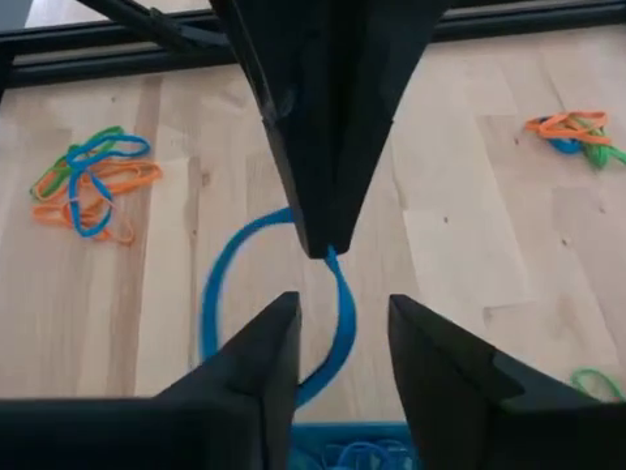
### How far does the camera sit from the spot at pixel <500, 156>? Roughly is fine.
Roughly 409 millimetres from the viewpoint.

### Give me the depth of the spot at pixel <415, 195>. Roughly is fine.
Maybe 393 millimetres.

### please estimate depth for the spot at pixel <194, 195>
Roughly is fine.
403 millimetres from the camera.

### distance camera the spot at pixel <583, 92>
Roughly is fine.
Around 442 millimetres.

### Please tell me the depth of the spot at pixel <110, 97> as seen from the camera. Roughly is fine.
That's 465 millimetres.

